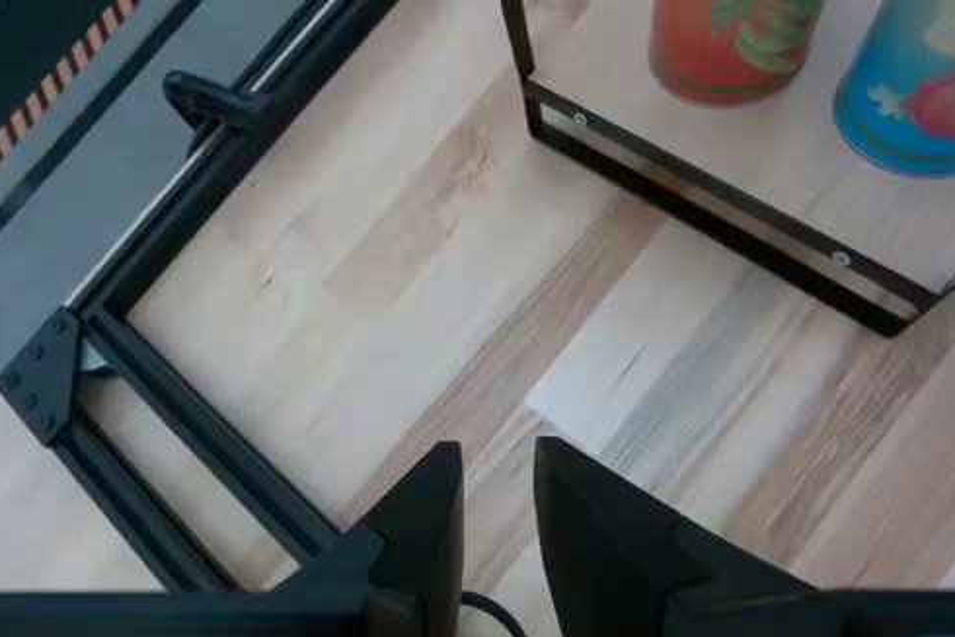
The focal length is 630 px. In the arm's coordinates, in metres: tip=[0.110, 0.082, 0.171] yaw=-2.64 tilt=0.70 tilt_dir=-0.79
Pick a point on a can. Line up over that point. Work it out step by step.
Can: at (727, 51)
Spot straight below the gripper: (557, 529)
Offset right in the image ~ 0.081 m
Offset up in the image ~ 0.175 m
Image right, in the arm's axes = (cos(yaw), sin(yaw)) = (cos(-2.64), sin(-2.64)) = (-0.877, -0.481)
Image up, in the arm's axes = (-sin(yaw), cos(yaw)) = (0.481, -0.877)
Move = offset right * image right + offset up * image up = 0.081 * (-0.877, -0.481) + 0.175 * (0.481, -0.877) = (0.013, -0.192) m
New position = tip + move = (0.110, 0.082) + (0.013, -0.192) = (0.123, -0.110) m
Length of the move = sqrt(0.013**2 + (-0.192)**2) = 0.192 m
Lined up to begin with (within 0.02 m)? 0.192 >= 0.02, so no
